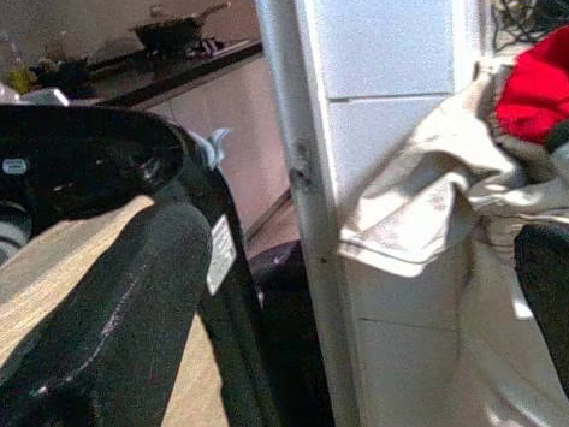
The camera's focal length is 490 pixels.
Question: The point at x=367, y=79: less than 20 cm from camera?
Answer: No.

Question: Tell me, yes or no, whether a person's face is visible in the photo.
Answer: No, no face is visible.

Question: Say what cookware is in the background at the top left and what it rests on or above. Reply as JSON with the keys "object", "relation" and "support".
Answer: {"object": "dark pan with a handle", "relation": "on", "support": "dark kitchen counter"}

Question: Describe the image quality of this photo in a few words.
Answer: Grainy and somewhat blurry

